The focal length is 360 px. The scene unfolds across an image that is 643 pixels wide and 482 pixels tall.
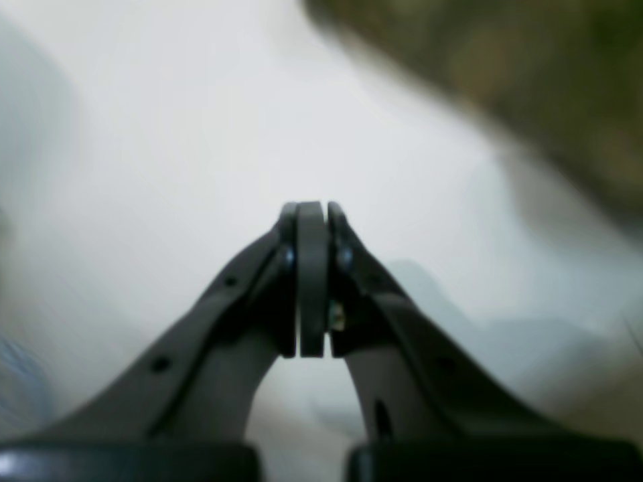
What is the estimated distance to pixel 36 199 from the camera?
0.935 feet

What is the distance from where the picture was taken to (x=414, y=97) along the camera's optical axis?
0.16 m

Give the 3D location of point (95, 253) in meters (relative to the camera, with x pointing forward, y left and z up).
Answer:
(0.270, 0.172, -0.009)

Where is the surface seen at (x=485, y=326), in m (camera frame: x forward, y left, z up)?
(0.171, -0.076, -0.040)

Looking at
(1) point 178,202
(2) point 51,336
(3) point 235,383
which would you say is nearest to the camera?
(3) point 235,383

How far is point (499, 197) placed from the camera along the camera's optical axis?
0.508 ft

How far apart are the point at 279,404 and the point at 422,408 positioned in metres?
0.19

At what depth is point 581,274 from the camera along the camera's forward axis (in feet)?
0.50

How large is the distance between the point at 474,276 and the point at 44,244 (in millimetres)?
328

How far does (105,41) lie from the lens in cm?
21.9

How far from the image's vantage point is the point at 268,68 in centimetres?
18.5

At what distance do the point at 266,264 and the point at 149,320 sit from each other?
209mm

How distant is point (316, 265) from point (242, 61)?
14.5cm

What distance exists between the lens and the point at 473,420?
5.2 cm

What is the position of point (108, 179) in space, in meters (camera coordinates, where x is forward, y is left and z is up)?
(0.246, 0.147, 0.042)

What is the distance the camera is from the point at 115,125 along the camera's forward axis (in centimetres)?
23.2

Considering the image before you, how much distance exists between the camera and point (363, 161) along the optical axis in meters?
0.17

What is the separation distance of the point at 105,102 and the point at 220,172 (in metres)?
0.10

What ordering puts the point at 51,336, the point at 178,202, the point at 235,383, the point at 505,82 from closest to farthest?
the point at 235,383, the point at 505,82, the point at 178,202, the point at 51,336

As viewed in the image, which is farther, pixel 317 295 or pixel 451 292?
pixel 451 292

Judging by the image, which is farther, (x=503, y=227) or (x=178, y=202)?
(x=178, y=202)

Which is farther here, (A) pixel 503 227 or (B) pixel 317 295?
(A) pixel 503 227

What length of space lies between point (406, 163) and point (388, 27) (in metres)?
0.06
